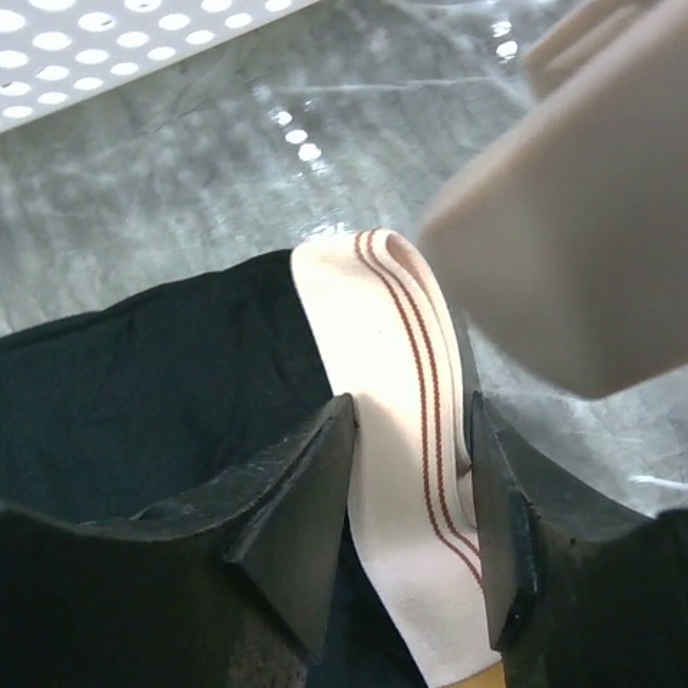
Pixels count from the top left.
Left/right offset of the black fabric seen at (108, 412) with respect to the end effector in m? 0.088 m to the left
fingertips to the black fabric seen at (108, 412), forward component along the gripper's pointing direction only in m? approximately 0.006 m
